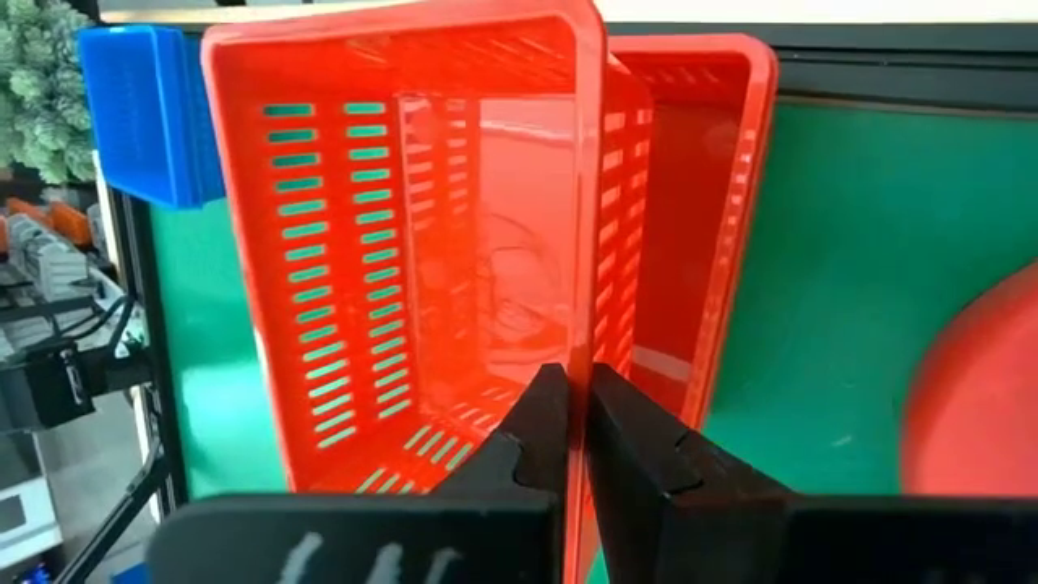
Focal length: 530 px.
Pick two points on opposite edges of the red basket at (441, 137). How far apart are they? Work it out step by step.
Real size: about 13.9 cm
Edge pixels: (245, 268), (746, 208)
Size in the image = sqrt((746 - 245)^2 + (268 - 208)^2) = 505 px
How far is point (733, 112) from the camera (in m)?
0.176
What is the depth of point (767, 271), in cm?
19.3
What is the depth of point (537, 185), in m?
0.177
